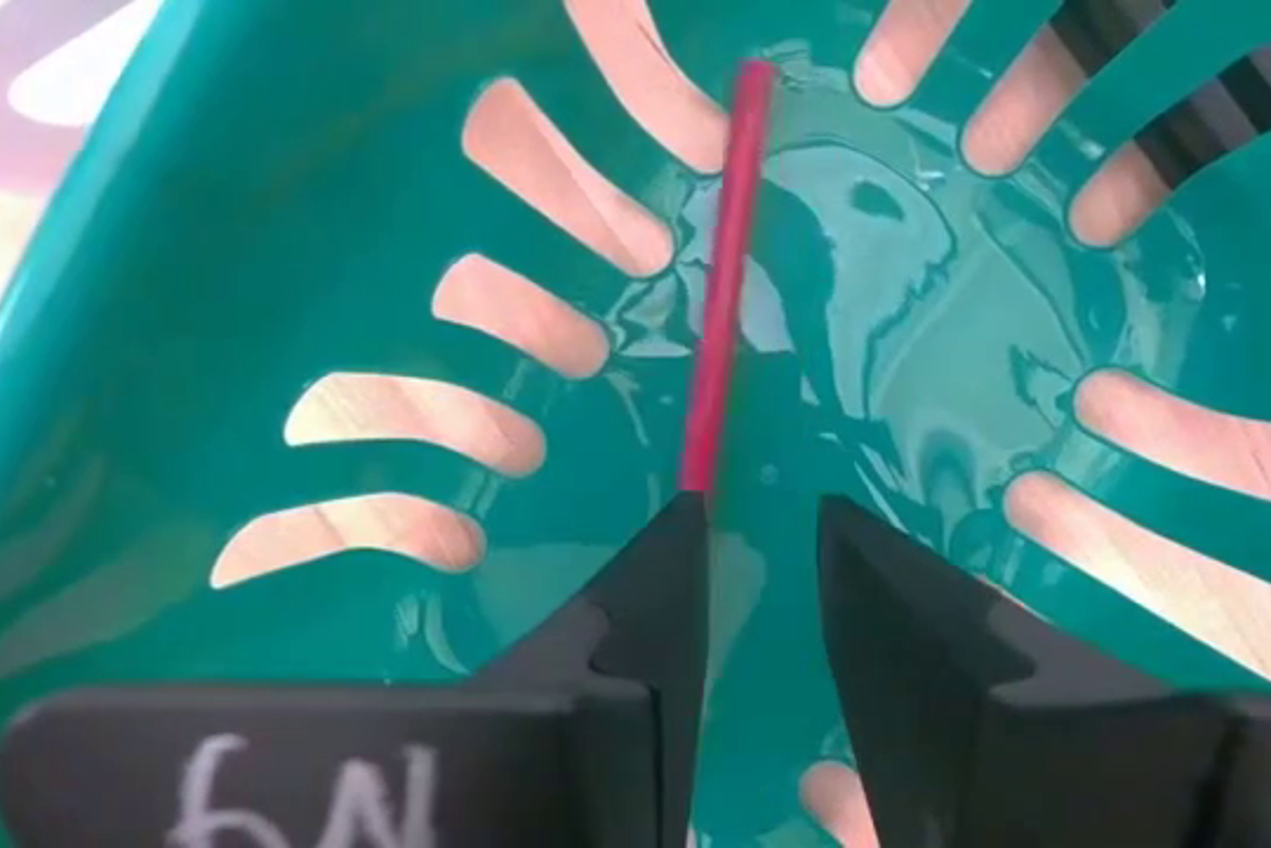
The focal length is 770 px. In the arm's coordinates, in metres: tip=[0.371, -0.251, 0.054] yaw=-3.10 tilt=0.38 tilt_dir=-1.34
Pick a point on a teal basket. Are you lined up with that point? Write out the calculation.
Teal basket: at (217, 283)
Spot straight below the gripper: (752, 512)
Offset right in the picture ≈ -0.067 m
Offset up in the picture ≈ 0.034 m
Picture right, in the arm's axes = (cos(yaw), sin(yaw)) = (cos(-3.10), sin(-3.10)) = (-0.999, -0.042)
Picture up, in the arm's axes = (-sin(yaw), cos(yaw)) = (0.042, -0.999)
Move = offset right · picture right + offset up · picture up = -0.067 · (-0.999, -0.042) + 0.034 · (0.042, -0.999) = (0.068, -0.031) m
New position = tip + move = (0.371, -0.251) + (0.068, -0.031) = (0.439, -0.282) m
Distance to move = √(0.068² + (-0.031)²) = 0.075 m
Lined up (within 0.02 m)? 0.075 ≥ 0.02, so no
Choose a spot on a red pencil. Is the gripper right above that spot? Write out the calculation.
Red pencil: at (726, 283)
Spot straight below the gripper: (752, 512)
Offset right in the picture ≈ -0.006 m
Offset up in the picture ≈ 0.046 m
Picture right, in the arm's axes = (cos(yaw), sin(yaw)) = (cos(-3.10), sin(-3.10)) = (-0.999, -0.042)
Picture up, in the arm's axes = (-sin(yaw), cos(yaw)) = (0.042, -0.999)
Move = offset right · picture right + offset up · picture up = -0.006 · (-0.999, -0.042) + 0.046 · (0.042, -0.999) = (0.008, -0.046) m
New position = tip + move = (0.371, -0.251) + (0.008, -0.046) = (0.379, -0.297) m
Distance to move = √(0.008² + (-0.046)²) = 0.047 m
Lined up (within 0.02 m)? 0.047 ≥ 0.02, so no
